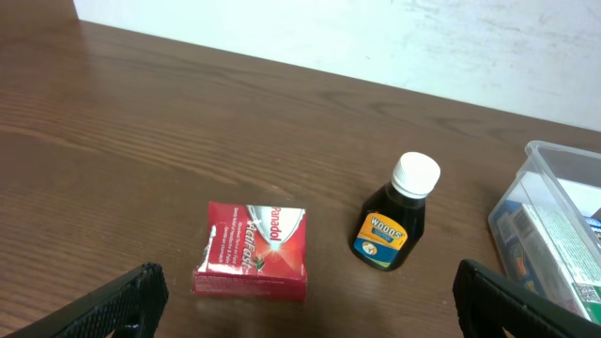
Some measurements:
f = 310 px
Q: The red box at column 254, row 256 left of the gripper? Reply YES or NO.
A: YES
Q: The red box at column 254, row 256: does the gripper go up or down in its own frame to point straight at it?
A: down
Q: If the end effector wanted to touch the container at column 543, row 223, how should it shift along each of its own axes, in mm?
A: 214 millimeters right / 89 millimeters down / 150 millimeters forward
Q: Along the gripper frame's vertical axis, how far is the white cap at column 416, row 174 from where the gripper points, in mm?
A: 25 millimeters down
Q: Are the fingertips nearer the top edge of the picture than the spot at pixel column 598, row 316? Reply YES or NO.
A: YES
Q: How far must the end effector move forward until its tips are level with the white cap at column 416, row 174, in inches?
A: 4.7 inches
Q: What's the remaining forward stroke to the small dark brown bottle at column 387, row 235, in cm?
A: 12.8 centimeters
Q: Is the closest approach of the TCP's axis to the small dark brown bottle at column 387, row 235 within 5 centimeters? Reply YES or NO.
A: NO
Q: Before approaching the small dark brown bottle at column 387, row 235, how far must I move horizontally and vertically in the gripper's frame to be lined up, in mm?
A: 69 millimeters right / 84 millimeters down
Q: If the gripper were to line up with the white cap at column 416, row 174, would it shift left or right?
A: right
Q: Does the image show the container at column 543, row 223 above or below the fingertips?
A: above
